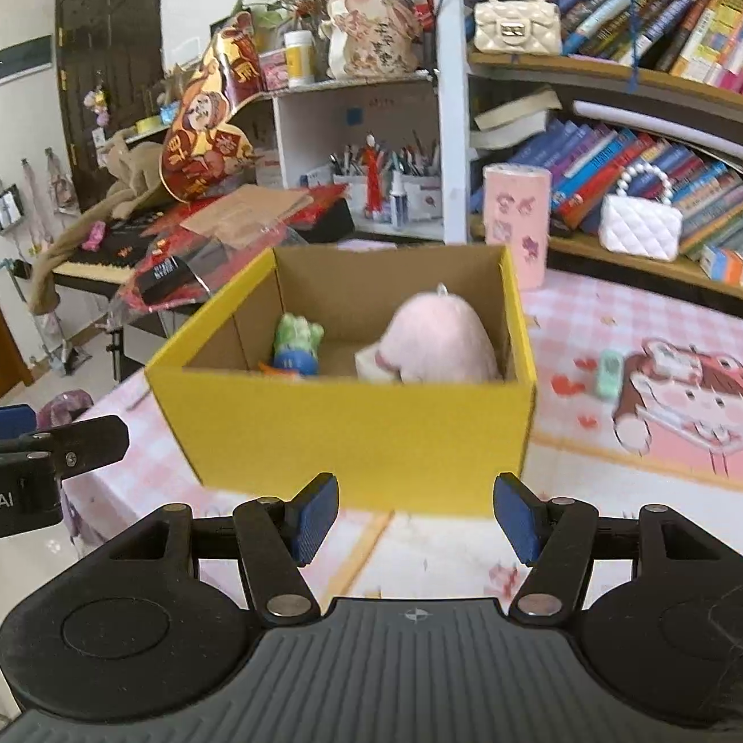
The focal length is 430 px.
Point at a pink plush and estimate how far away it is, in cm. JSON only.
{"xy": [436, 339], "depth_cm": 32.0}
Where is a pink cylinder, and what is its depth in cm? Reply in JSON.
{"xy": [515, 210], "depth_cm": 49.0}
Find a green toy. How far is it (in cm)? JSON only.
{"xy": [296, 342], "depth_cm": 39.6}
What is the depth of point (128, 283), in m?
0.642
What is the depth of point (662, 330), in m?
0.471
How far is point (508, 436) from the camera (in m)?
0.226
